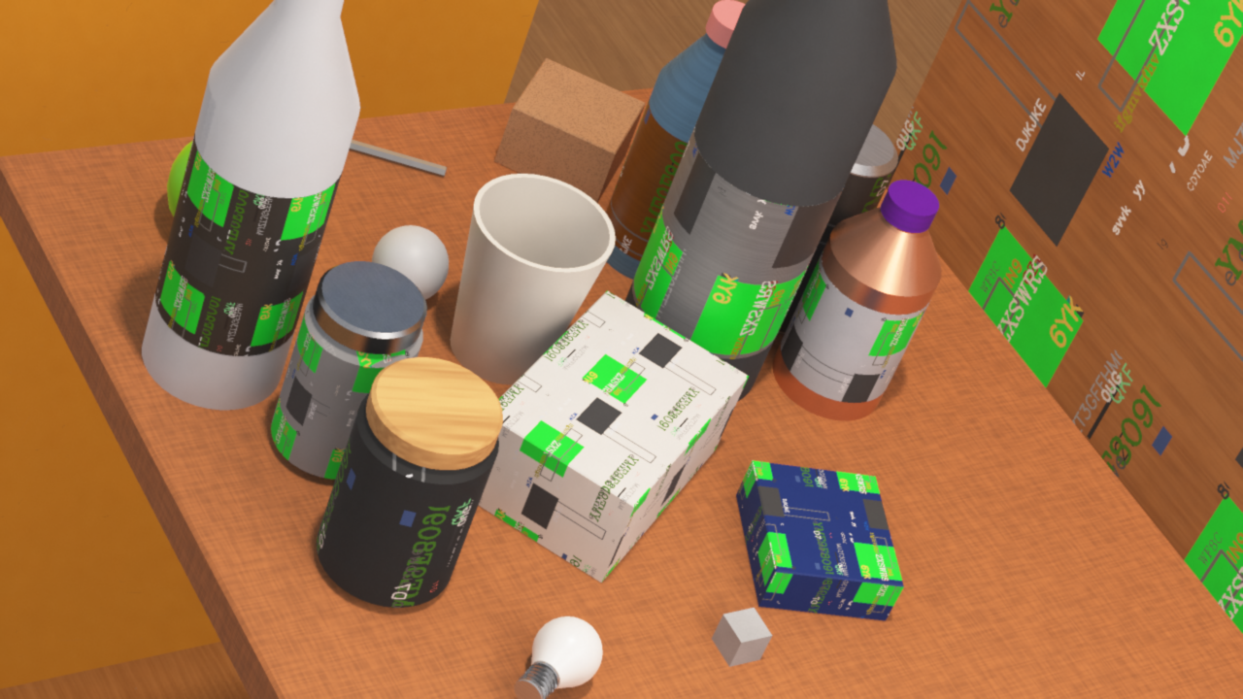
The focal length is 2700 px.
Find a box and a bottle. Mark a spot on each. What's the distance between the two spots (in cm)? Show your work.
Box: pixel (818, 541), depth ≈ 144.5 cm
Bottle: pixel (861, 307), depth ≈ 151.3 cm
Offset across the image ≈ 13.0 cm
Depth offset = 151.3 - 144.5 = 6.8 cm
Straight-line distance = √(offset across the image² + depth offset²) = √(13.0² + 6.8²) = 14.7 cm
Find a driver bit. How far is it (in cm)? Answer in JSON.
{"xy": [397, 158], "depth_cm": 161.7}
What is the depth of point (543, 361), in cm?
143.7
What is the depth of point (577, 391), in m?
1.428
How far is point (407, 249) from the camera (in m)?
1.503
